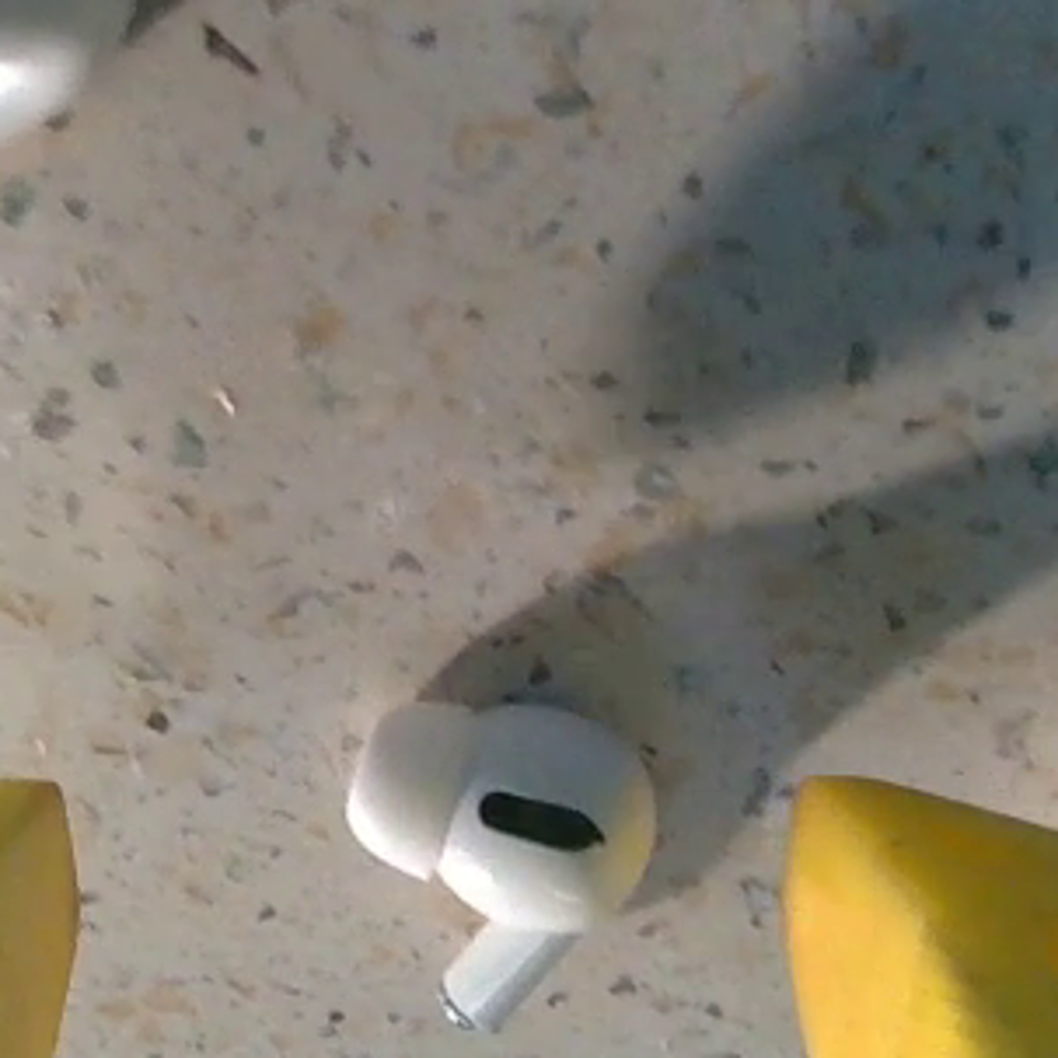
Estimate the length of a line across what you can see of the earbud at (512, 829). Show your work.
Real size: about 1.9 cm
Edges: (448, 706), (572, 941)
Size in the image = sqrt((572 - 448)^2 + (941 - 706)^2) = 266 px
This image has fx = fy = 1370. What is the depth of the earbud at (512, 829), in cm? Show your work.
Depth = focal length * real size / size in the image = 1370 * 1.9 / 266 = 9.8 cm
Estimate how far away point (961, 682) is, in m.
0.10
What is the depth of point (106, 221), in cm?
9.1
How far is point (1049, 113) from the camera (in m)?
0.08
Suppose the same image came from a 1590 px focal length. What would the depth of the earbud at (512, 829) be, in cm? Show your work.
Depth = focal length * real size / size in the image = 1590 * 1.9 / 266 = 11.4 cm
